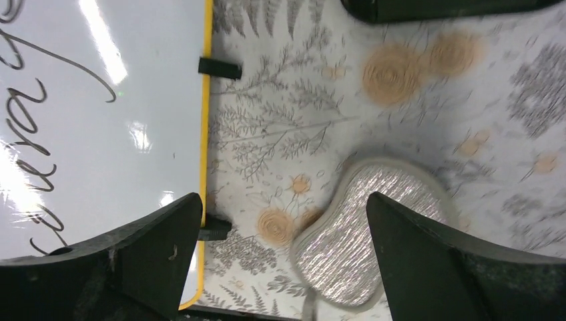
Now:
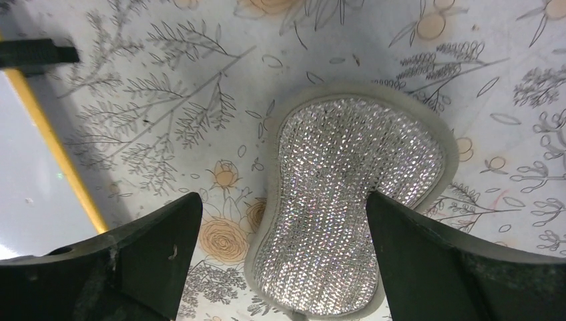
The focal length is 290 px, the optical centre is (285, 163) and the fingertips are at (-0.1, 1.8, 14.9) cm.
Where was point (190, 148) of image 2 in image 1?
[286, 158]
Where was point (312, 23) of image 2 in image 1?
[400, 118]
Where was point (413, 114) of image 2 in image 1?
[438, 195]
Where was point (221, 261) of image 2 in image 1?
[266, 241]
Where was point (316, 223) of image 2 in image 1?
[351, 235]
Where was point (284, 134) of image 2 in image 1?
[357, 176]
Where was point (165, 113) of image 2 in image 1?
[280, 131]
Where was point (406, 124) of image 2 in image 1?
[433, 198]
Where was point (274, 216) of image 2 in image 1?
[323, 224]
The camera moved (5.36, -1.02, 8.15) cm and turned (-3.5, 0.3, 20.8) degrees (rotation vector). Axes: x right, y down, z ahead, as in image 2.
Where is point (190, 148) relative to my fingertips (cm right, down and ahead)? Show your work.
Same point in image 1: (286, 158)
Lens distortion: small
Corrected for the turn = (286, 158) rotated by (3.5, -0.3, -20.8) degrees = (279, 141)
Shift in x = 279 − 190 = 89 px
Pixels from centre = 279 − 285 = -6 px
Depth = (focal length × move right − pixels from centre × move ahead) ÷ shift = (290 × 5.36 − (-6) × 8.15) ÷ 89 = (1554.4 − (-48.9)) ÷ 89 = 1603.3 ÷ 89 = 18.0 cm
Right of the camera = (x − centre x) × depth ÷ focal length = (190 − 285) × 18.0 ÷ 290 = -5.9 cm
Down from the camera = (y − centre y) × depth ÷ focal length = (148 − 163) × 18.0 ÷ 290 = -0.9 cm
Offset = (right, down, depth) − fingertips = (-5.9, -0.9, 18.0) − (-0.1, 1.8, 14.9) = (-5.8, -2.7, 3.1) cm
Between the fingers? no
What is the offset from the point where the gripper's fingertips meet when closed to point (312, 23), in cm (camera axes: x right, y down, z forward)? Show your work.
Same point in image 1: (400, 118)
Lens distortion: small
Corrected for the turn = (400, 118) rotated by (3.5, -0.3, -20.8) degrees = (373, 62)
Shift in x = 373 − 312 = 61 px
Pixels from centre = 373 − 285 = 88 px
Depth = (focal length × move right − pixels from centre × move ahead) ÷ shift = (290 × 5.36 − 88 × 8.15) ÷ 61 = (1554.4 − 717.2) ÷ 61 = 837.2 ÷ 61 = 13.7 cm
Right of the camera = (x − centre x) × depth ÷ focal length = (312 − 285) × 13.7 ÷ 290 = 1.3 cm
Down from the camera = (y − centre y) × depth ÷ focal length = (23 − 163) × 13.7 ÷ 290 = -6.6 cm
Offset = (right, down, depth) − fingertips = (1.3, -6.6, 13.7) − (-0.1, 1.8, 14.9) = (1.4, -8.4, -1.2) cm
Between the fingers? no
